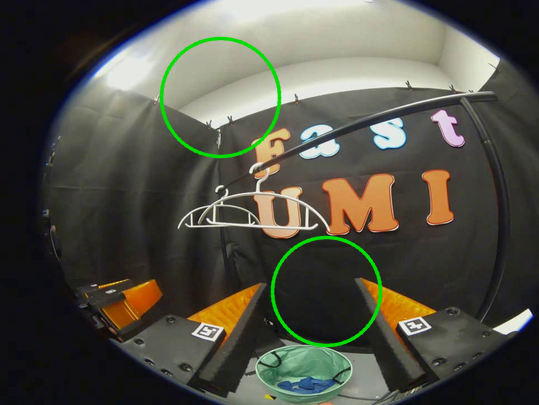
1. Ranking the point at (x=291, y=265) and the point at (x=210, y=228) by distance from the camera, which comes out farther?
The point at (x=210, y=228)
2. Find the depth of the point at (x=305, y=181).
95.6 centimeters
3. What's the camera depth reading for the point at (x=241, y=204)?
120.1 centimeters
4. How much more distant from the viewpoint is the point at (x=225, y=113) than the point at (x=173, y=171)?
100.9 centimeters
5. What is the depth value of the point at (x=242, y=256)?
115.1 centimeters
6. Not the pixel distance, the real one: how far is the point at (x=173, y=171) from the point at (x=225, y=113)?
144.9 centimeters
